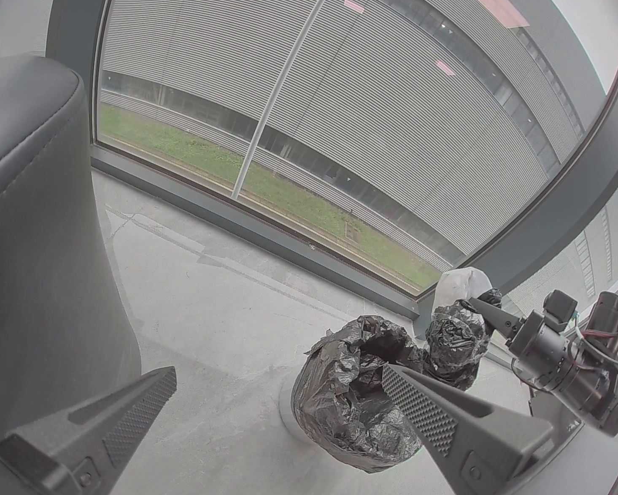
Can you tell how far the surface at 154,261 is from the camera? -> Maybe 45.5cm.
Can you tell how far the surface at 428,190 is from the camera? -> Maybe 57.8cm.
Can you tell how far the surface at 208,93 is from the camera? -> Maybe 45.3cm.
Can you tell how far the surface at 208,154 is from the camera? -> Maybe 55.8cm.
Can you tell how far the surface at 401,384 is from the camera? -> Maybe 8.2cm.
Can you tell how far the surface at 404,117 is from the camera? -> Maybe 46.7cm.
